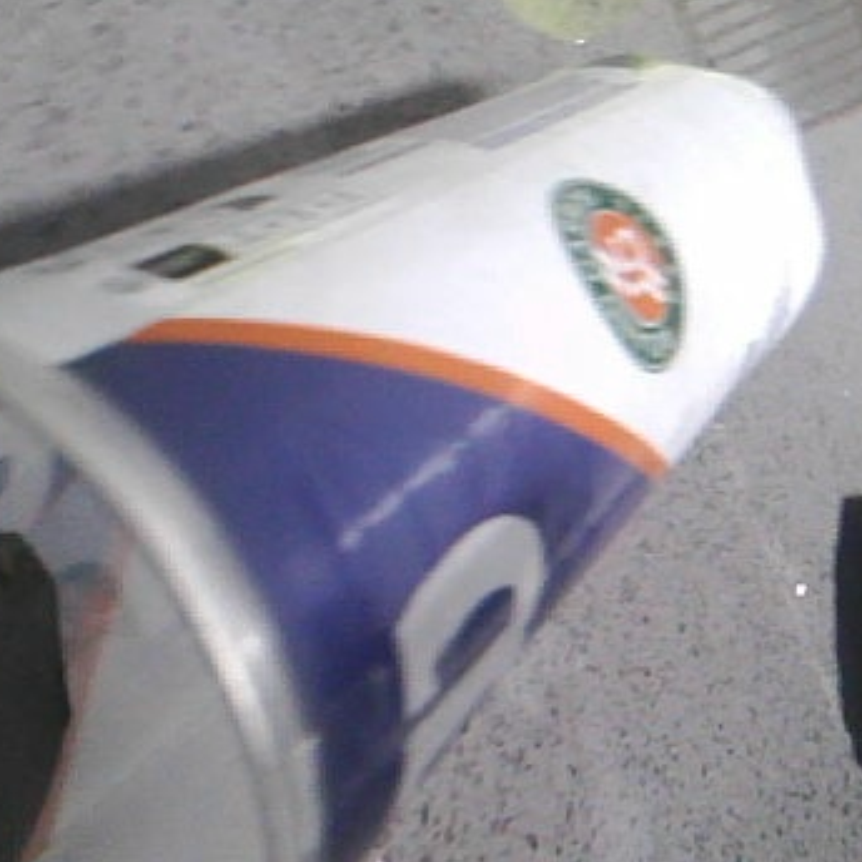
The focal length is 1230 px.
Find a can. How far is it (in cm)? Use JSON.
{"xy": [311, 427], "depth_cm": 11.0}
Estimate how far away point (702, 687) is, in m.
0.300
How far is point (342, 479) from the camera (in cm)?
10.9
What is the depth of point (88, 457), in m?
0.094
